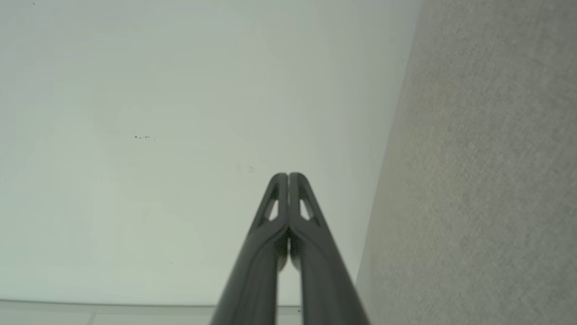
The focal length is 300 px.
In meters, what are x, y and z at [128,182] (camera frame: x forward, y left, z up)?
(0.733, 0.403, -0.050)

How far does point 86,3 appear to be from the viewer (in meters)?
0.521

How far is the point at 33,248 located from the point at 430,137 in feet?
3.711

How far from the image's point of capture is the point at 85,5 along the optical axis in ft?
1.712

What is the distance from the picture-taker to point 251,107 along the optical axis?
24.85 inches

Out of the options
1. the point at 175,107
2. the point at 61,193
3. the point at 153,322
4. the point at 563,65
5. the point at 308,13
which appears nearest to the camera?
the point at 563,65

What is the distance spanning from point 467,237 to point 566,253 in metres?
0.076

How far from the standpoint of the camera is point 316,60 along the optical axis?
57.9 centimetres

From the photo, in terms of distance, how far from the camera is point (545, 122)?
0.491 feet

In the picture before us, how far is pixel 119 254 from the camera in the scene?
87.6 centimetres

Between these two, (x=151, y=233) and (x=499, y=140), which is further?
(x=151, y=233)

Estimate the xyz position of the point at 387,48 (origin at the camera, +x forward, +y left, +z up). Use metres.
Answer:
(0.564, -0.188, 0.218)

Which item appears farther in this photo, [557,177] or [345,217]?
[345,217]

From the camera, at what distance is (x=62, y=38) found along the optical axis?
1.807 feet

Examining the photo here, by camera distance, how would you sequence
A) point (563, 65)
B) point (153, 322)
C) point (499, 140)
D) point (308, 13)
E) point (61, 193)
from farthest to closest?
point (153, 322), point (61, 193), point (308, 13), point (499, 140), point (563, 65)

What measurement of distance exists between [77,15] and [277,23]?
14.59 inches

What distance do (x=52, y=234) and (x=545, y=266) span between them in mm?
1086

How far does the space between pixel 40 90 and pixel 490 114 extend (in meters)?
0.782

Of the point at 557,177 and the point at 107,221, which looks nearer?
the point at 557,177

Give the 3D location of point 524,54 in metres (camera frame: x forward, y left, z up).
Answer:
(0.162, -0.132, 0.061)

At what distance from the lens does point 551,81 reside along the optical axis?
0.477 ft

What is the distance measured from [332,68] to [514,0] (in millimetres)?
431

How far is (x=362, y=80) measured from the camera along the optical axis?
1.963ft
